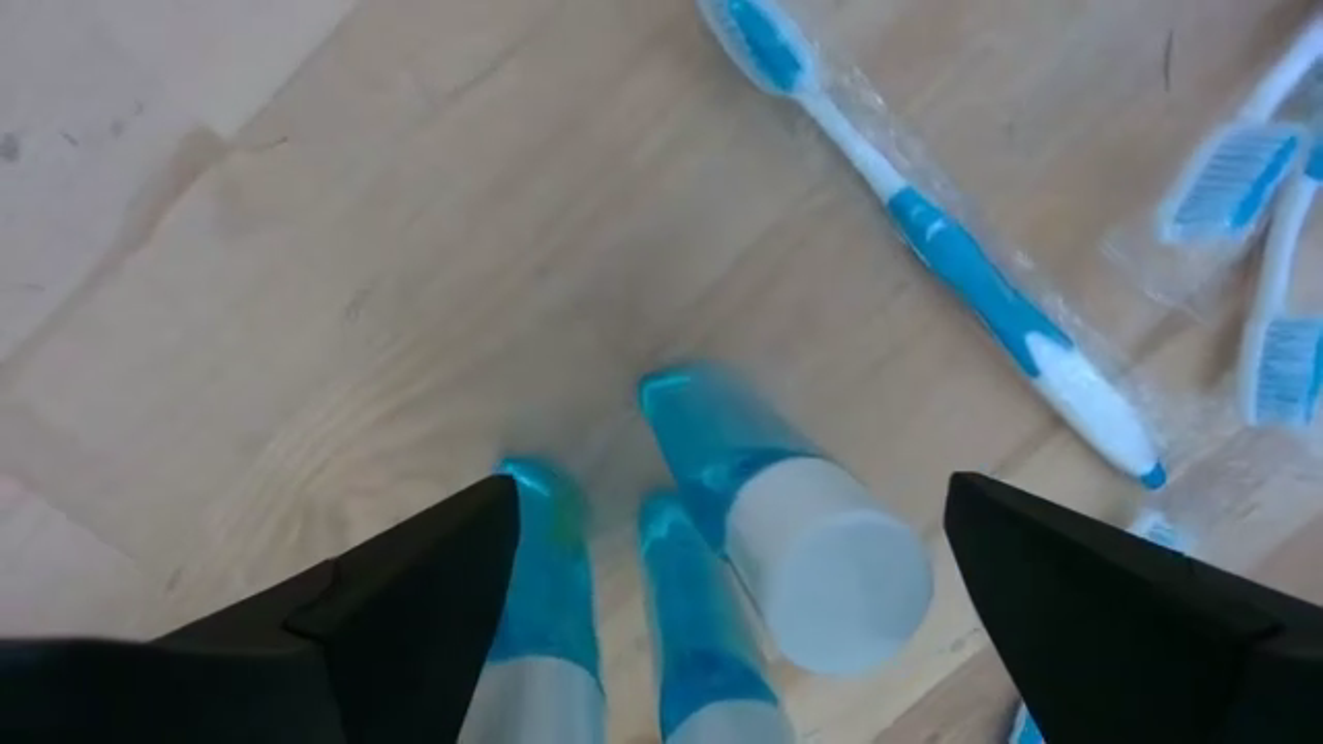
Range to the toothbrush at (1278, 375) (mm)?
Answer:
172 millimetres
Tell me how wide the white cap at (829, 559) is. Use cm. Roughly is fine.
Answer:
2 centimetres
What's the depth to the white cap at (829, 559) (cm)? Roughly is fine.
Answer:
8 centimetres
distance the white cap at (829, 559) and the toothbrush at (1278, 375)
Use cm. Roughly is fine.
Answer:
17 centimetres
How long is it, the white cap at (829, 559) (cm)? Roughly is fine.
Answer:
3 centimetres
